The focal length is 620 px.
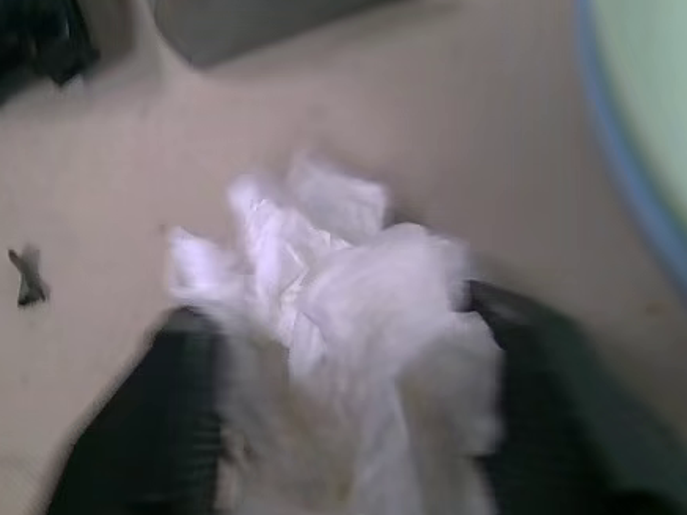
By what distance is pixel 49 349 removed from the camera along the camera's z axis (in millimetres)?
119

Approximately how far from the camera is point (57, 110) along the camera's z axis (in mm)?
142

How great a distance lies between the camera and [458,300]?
9.0 centimetres

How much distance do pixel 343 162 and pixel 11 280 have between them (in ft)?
0.245

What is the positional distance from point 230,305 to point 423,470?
41mm

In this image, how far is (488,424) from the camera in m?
0.079

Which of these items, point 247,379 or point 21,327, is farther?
point 21,327

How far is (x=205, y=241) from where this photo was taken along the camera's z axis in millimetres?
117

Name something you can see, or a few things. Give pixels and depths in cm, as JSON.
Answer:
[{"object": "crumpled white tissue", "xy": [334, 306], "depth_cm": 9.3}, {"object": "small dark scrap", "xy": [27, 275], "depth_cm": 12.7}]

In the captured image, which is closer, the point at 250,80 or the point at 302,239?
the point at 302,239

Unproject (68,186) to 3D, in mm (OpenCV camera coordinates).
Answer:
(-61, -16, 134)

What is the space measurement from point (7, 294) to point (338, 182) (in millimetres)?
74

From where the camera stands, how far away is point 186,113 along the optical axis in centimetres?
13.7

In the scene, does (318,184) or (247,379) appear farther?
(318,184)

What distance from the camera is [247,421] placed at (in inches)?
3.46

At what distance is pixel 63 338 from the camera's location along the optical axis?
11.9 cm

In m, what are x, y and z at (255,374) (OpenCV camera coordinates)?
(-0.013, 0.017, 0.091)

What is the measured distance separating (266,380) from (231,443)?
1.0 cm
